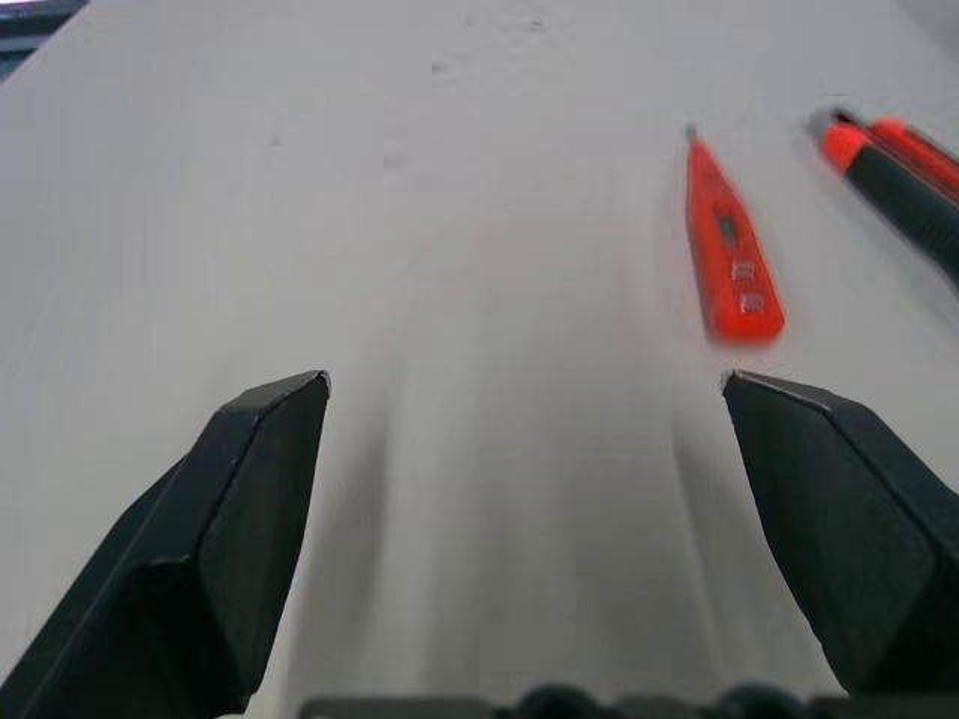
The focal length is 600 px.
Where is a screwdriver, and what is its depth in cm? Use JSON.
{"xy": [737, 292], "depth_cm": 15.8}
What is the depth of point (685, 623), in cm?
11.7
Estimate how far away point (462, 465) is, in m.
0.14
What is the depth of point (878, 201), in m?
0.19
